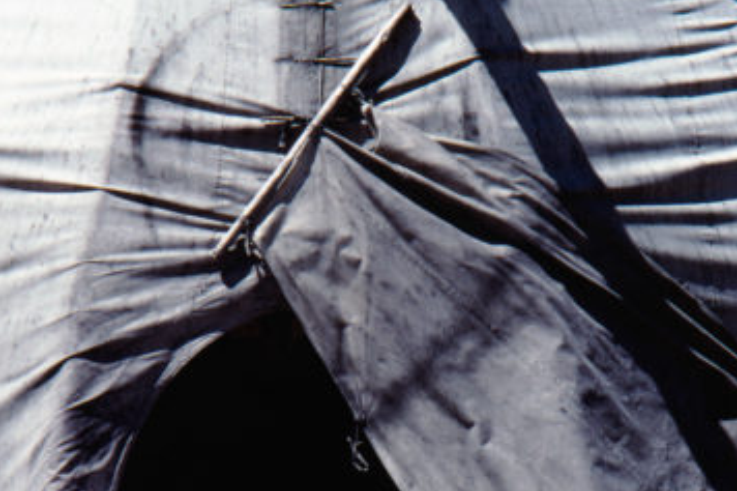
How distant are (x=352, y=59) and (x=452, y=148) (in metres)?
0.49

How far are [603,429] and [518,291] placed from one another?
0.51 metres

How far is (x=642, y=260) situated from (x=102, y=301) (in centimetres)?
178

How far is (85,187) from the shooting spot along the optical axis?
3.25m

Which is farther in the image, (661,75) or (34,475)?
(661,75)

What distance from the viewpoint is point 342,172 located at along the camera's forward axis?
3266 mm

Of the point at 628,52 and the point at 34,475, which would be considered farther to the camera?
the point at 628,52

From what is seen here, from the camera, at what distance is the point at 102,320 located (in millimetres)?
3147

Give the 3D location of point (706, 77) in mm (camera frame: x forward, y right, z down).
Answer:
(3667, 1171, -572)

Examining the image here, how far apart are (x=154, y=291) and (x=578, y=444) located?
142 cm

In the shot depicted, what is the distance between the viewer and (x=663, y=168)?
355cm

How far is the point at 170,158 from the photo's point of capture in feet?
10.9

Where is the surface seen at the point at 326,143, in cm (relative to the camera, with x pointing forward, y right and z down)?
(329, -14, -32)

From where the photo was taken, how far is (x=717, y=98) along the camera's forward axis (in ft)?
12.1

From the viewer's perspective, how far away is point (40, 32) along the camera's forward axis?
3495 millimetres

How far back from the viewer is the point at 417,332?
3.19m

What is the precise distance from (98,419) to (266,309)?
25.9 inches

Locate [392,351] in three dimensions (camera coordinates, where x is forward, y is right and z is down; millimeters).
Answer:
(3174, 73, 336)

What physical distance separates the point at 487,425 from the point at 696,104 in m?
1.38

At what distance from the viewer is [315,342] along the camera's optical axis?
318 cm
